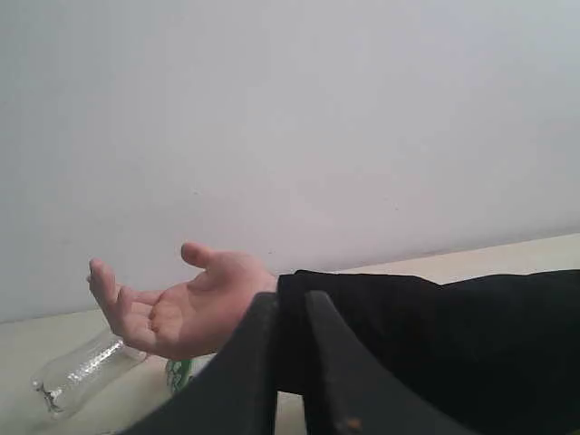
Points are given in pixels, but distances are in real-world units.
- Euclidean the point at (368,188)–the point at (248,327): 597 mm.
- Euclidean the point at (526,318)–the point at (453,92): 439 mm.
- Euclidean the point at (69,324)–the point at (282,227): 379 mm.
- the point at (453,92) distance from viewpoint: 621 mm.
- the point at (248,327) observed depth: 94 mm.
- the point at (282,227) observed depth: 706 mm.
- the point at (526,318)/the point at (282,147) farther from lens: The point at (282,147).
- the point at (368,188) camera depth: 675 mm.
